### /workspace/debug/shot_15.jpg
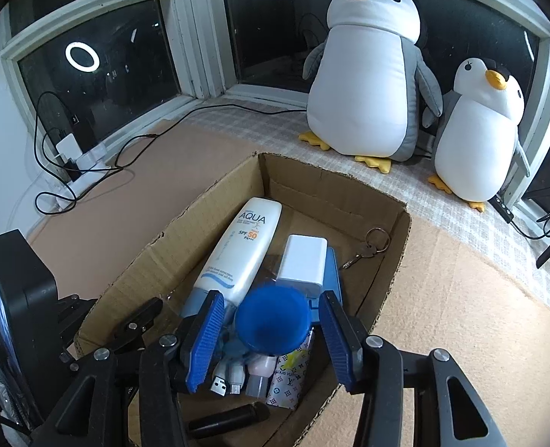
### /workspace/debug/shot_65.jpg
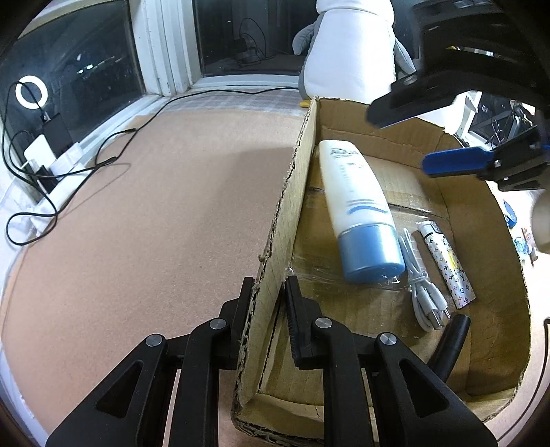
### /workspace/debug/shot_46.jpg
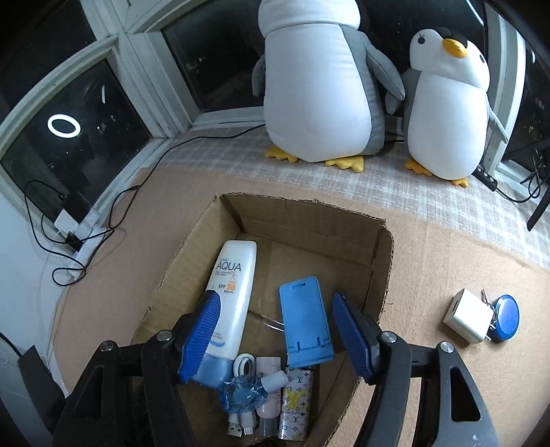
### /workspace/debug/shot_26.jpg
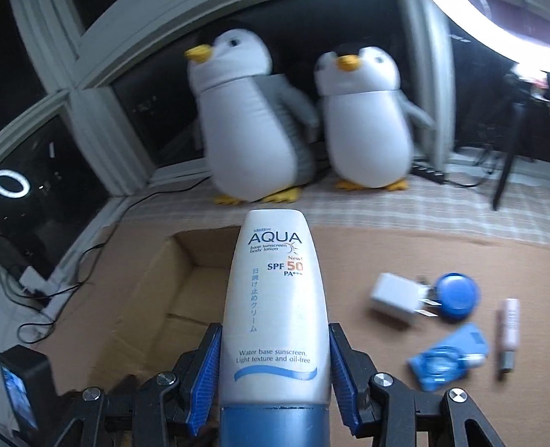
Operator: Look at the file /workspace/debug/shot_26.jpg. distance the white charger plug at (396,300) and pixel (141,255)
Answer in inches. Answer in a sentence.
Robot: Measured point to point, the white charger plug at (396,300) and pixel (141,255) are 16.3 in apart.
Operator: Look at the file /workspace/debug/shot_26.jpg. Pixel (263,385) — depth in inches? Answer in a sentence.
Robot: The distance between the lens and pixel (263,385) is 3.1 in.
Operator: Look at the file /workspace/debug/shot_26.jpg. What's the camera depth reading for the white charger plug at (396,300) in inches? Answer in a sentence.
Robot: Seen from the camera, the white charger plug at (396,300) lies at a depth of 8.3 in.
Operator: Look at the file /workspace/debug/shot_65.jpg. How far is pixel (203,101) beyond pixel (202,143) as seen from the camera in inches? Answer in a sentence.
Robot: From the viewpoint, pixel (203,101) is farther than pixel (202,143) by approximately 4.5 in.
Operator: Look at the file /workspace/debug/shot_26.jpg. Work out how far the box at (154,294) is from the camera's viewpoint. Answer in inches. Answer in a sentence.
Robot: The camera sees the box at (154,294) at a depth of 11.3 in.
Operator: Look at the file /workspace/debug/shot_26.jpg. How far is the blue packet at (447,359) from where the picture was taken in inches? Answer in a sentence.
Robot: The distance from the camera to the blue packet at (447,359) is 6.4 in.
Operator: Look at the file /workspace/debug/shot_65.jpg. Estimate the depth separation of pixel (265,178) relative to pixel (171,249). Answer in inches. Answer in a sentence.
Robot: Compared with pixel (171,249), pixel (265,178) is farther from the lens by 1.8 in.
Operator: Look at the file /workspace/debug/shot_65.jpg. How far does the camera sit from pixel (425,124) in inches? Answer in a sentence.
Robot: Relative to the camera, pixel (425,124) sits at a depth of 6.7 in.
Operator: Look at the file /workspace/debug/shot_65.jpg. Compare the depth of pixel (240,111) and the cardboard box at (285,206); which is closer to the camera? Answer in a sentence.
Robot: For pixel (240,111) versus the cardboard box at (285,206), closer to the camera is the cardboard box at (285,206).
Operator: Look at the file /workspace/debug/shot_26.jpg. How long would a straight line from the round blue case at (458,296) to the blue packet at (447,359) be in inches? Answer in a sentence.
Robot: Between the round blue case at (458,296) and the blue packet at (447,359), the distance is 2.6 in.
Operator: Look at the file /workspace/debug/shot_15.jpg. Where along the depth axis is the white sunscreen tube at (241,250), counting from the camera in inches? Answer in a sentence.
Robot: Along the camera's viewing axis, the white sunscreen tube at (241,250) is 7.9 in out.
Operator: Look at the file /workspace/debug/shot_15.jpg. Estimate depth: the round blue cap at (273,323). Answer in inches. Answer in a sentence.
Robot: From where the picture was taken, the round blue cap at (273,323) is about 4.1 in away.
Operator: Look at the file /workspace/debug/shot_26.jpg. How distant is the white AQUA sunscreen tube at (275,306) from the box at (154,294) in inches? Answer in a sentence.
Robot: The distance from the box at (154,294) to the white AQUA sunscreen tube at (275,306) is 9.6 in.
